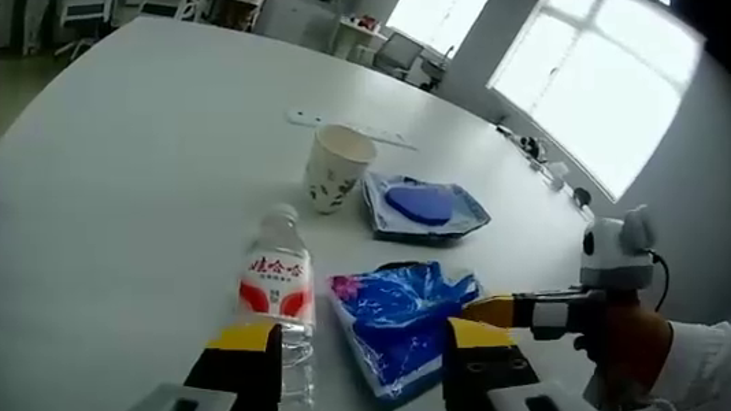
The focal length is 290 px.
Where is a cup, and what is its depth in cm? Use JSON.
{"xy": [338, 166], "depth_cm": 27.5}
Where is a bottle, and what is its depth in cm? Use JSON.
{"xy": [279, 296], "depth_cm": 16.0}
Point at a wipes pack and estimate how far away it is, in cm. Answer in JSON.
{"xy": [425, 207], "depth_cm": 39.4}
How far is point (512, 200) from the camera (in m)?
0.672
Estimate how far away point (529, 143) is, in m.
1.593
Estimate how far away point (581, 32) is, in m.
1.746
